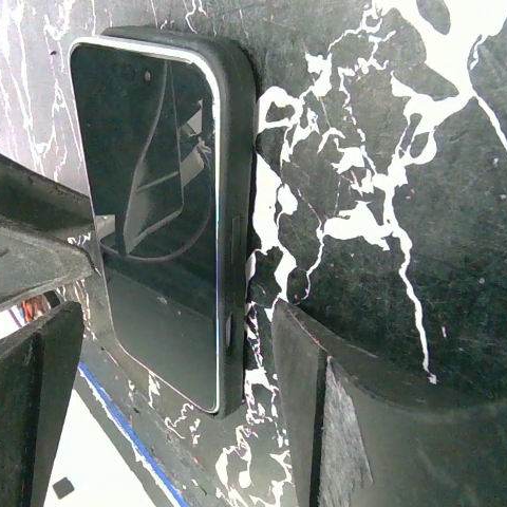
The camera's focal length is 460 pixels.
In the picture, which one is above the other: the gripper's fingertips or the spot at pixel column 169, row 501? the gripper's fingertips
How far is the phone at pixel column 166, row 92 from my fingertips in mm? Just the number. 68
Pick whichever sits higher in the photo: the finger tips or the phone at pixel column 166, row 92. the phone at pixel column 166, row 92
